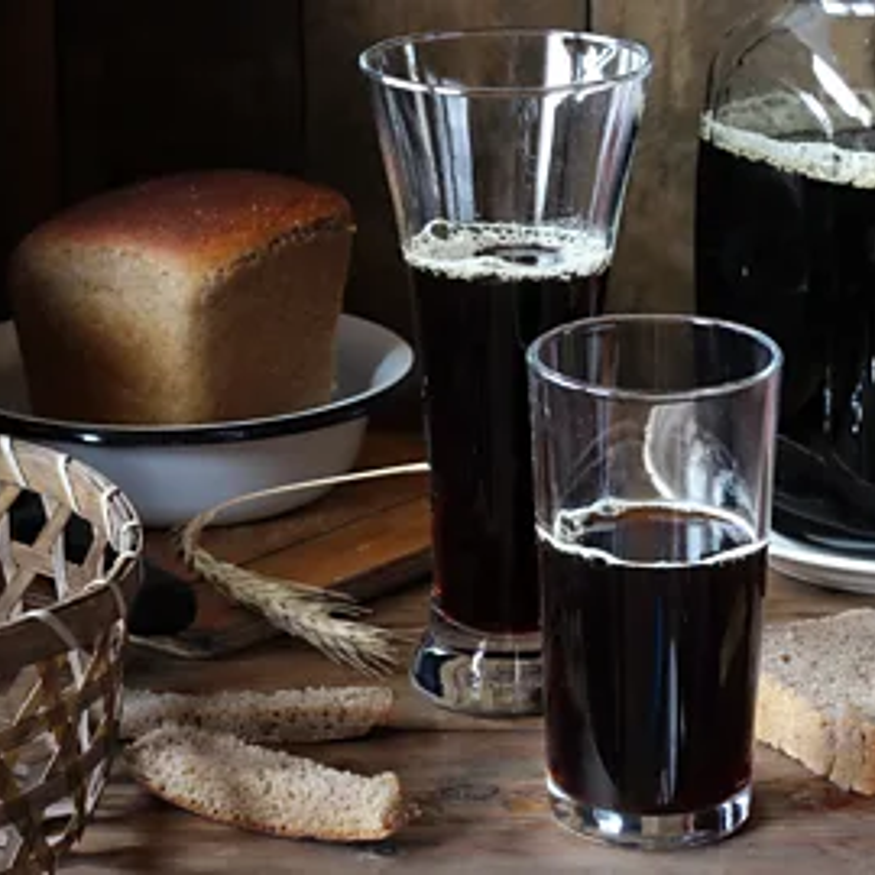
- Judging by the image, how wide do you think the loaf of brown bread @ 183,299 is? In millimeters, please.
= 113
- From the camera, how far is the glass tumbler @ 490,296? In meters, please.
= 1.135
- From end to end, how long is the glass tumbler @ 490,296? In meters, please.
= 0.201
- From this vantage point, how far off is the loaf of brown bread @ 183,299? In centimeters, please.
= 129.8
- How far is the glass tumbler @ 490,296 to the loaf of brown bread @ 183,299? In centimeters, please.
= 19.6
